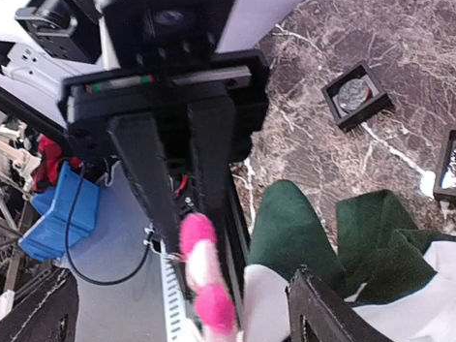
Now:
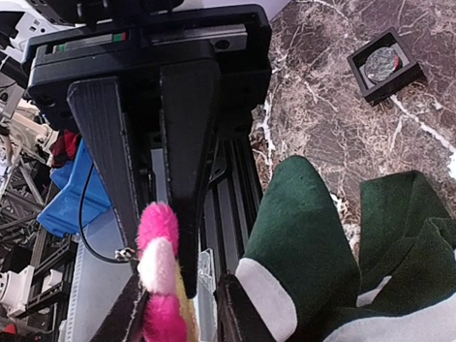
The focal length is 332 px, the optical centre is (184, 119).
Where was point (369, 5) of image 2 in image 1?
[341, 38]
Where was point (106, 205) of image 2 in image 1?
[87, 230]
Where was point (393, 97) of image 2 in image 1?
[364, 124]
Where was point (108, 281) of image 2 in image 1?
[93, 303]
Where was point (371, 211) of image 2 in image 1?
[346, 227]
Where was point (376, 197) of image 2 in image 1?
[350, 214]
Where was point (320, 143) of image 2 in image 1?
[297, 168]
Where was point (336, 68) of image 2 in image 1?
[310, 98]
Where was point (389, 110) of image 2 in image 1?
[360, 136]
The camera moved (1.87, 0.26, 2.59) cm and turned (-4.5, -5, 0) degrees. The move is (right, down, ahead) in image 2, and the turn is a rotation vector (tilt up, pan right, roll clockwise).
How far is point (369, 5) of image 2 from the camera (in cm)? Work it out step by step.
Same point in image 1: (341, 38)
Lens distortion: too large to triangulate
Depth ≈ 38.2 cm
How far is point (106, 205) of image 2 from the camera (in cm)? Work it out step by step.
Same point in image 1: (87, 230)
Lens distortion: too large to triangulate
Depth ≈ 69.9 cm
